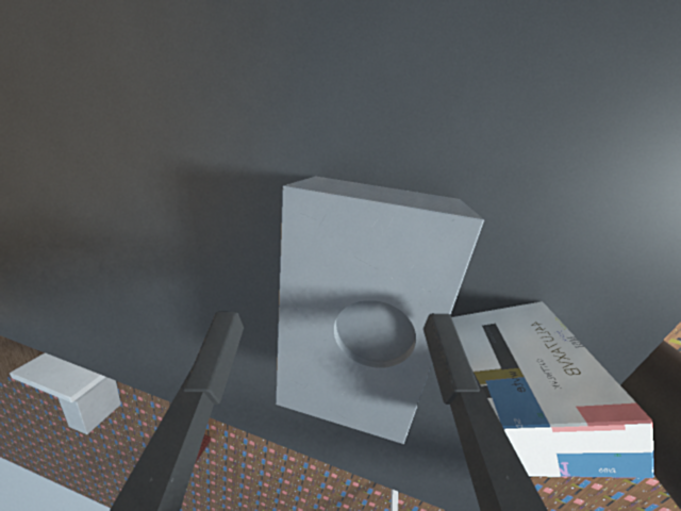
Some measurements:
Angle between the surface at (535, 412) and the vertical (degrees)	0
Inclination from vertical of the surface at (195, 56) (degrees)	90
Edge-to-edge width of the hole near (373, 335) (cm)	4
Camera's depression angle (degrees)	65
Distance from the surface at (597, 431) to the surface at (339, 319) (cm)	11
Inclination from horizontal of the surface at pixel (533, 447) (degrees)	0
